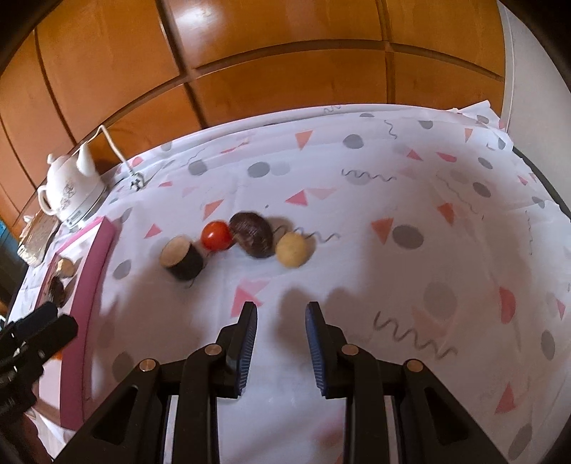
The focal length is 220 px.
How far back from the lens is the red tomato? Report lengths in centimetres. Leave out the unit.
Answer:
19.1
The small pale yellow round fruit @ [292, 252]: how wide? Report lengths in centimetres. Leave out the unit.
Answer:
2.6
